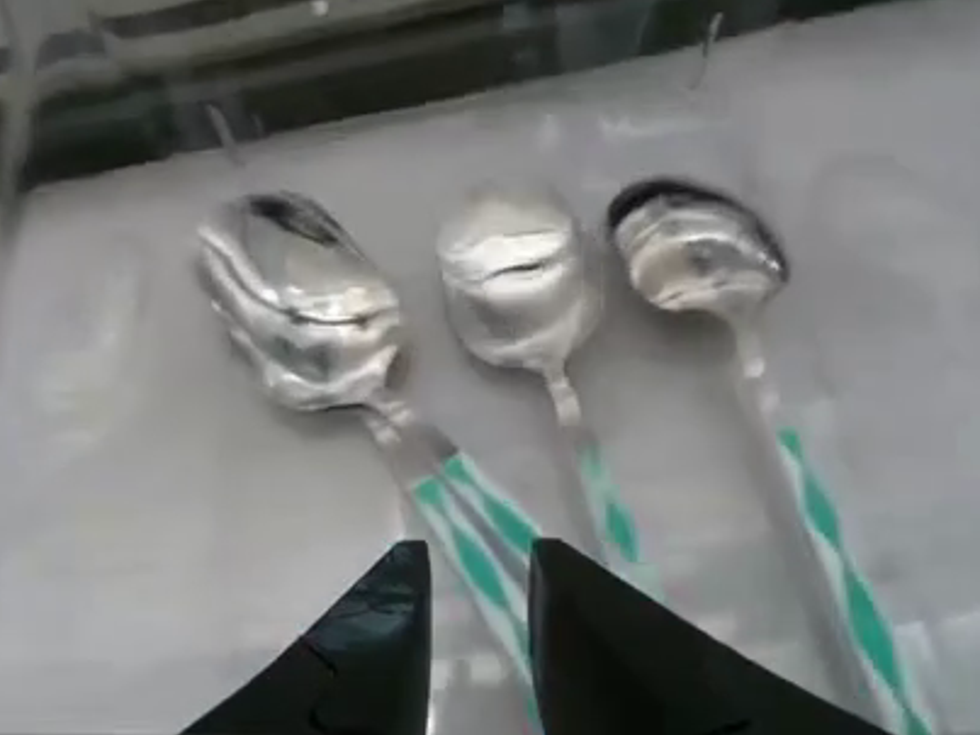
[request] Vertically in the image, from the shiny silver-bowled spoon seen at (302, 298) to the teal-and-white striped handle seen at (898, 694): up or down?
[reply] down
[request] which way sideways does the teal-and-white striped handle seen at (898, 694) need to go in the picture to line up with the gripper?
[reply] left
[request] Would a person carrying the teal-and-white striped handle seen at (898, 694) over to the shiny silver-bowled spoon seen at (302, 298) have to move it toward the right or the left side of the photo?
[reply] left
